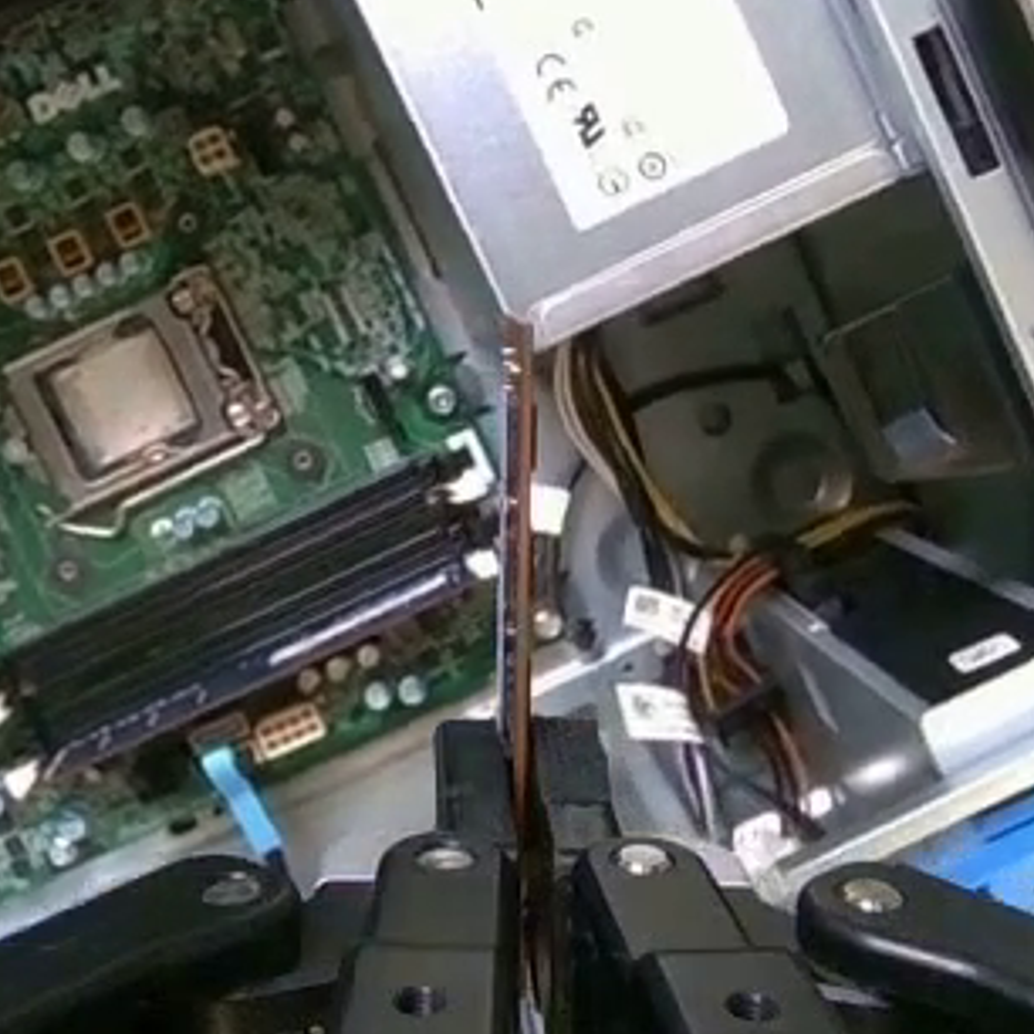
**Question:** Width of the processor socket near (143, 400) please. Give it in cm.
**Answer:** about 6.7 cm

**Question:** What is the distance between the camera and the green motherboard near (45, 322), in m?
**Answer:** about 0.381 m

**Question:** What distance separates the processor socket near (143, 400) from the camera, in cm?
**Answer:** about 38.0 cm

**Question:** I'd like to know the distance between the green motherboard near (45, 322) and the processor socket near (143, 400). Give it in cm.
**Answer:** about 3.6 cm

